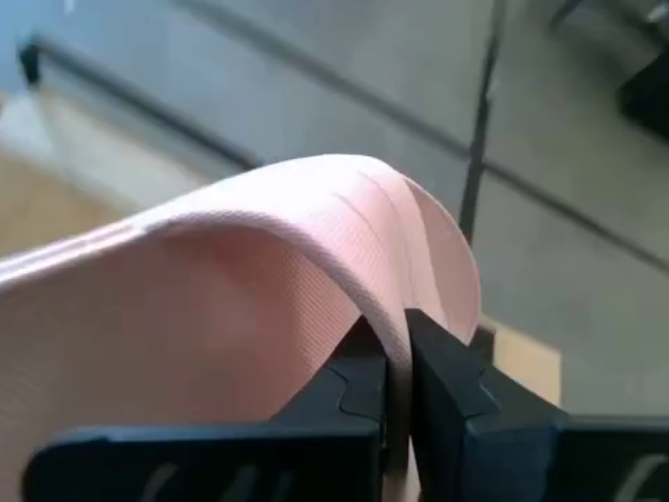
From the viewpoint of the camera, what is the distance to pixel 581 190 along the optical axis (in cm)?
230.8

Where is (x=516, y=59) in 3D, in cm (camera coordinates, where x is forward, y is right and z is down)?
(265.7, 108.5, -114.2)

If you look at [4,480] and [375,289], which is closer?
[375,289]

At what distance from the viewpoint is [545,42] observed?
2.902 metres

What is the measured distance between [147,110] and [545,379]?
1.519 m

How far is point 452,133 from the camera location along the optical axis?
215.8 cm

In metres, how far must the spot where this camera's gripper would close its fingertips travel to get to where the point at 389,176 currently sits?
0.052

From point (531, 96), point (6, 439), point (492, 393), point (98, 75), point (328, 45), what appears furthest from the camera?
point (531, 96)

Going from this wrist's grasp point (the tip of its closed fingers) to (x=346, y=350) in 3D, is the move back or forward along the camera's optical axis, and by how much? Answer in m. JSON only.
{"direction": "back", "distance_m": 0.027}

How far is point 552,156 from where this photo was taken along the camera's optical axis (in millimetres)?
2346

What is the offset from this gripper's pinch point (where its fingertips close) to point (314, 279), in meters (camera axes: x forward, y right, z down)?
(0.025, -0.021, -0.011)

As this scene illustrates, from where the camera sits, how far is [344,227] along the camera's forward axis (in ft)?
0.305

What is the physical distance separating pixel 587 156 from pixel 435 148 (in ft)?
3.423

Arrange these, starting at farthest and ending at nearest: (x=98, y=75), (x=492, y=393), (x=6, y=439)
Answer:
(x=98, y=75) > (x=6, y=439) > (x=492, y=393)

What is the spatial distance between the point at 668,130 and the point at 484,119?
152.1cm

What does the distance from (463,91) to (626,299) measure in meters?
1.306

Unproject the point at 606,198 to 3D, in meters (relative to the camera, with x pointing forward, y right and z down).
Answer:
(2.366, 1.462, -0.281)

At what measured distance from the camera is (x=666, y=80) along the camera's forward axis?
2626mm

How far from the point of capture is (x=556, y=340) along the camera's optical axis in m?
1.811

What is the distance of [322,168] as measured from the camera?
12.3cm

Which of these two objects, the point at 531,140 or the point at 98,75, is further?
the point at 531,140

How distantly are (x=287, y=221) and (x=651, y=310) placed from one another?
2579 millimetres

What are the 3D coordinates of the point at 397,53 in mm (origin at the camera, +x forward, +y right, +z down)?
(2284, 322, -996)

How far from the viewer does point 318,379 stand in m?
0.071

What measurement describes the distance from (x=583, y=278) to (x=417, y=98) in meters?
1.147

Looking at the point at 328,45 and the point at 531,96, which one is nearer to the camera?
the point at 328,45

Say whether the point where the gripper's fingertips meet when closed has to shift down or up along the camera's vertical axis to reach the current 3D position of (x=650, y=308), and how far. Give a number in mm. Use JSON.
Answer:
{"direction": "down", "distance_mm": 261}
